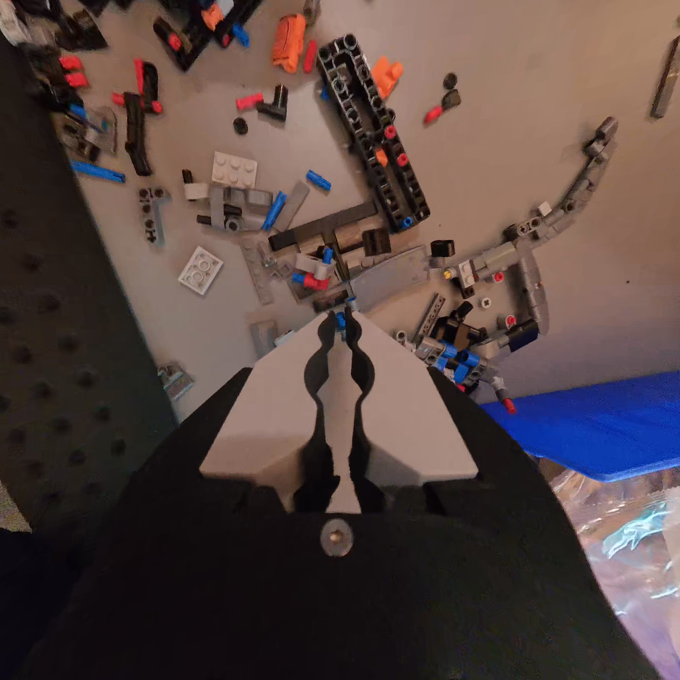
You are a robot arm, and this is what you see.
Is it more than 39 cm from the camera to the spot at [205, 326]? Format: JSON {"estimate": false}
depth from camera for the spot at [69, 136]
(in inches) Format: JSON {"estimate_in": 5.8}
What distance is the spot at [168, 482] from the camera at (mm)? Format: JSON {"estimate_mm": 61}
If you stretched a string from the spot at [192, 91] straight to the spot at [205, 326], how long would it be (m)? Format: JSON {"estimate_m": 0.132}
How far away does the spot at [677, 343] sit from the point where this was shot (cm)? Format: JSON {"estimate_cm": 22.9}
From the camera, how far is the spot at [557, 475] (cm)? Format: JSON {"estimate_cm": 19.9}
